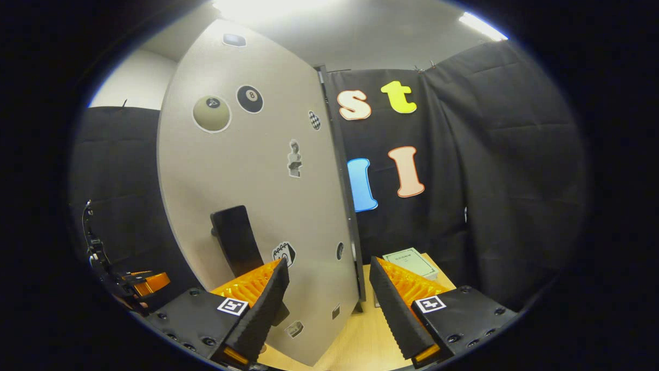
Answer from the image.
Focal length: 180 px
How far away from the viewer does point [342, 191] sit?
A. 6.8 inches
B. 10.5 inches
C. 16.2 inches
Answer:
C. 16.2 inches
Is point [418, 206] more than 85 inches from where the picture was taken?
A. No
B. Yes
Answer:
A. No
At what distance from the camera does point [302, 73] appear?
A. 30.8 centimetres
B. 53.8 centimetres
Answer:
A. 30.8 centimetres
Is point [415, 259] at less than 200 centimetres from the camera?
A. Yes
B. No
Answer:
A. Yes
